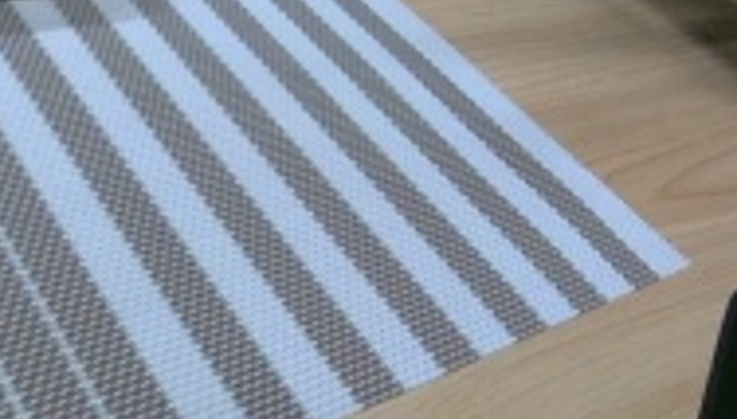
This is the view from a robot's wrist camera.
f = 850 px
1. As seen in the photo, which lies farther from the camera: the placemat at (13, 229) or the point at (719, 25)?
It's the point at (719, 25).
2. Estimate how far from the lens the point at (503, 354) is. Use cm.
Somewhere near 18.8 cm.
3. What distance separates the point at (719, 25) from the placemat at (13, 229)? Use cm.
Close to 30.8 cm.
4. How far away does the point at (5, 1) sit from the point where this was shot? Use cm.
Approximately 21.3 cm.
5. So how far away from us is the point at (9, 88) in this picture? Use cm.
19.0 cm from the camera.
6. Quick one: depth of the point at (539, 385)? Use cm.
18.5 cm or so.
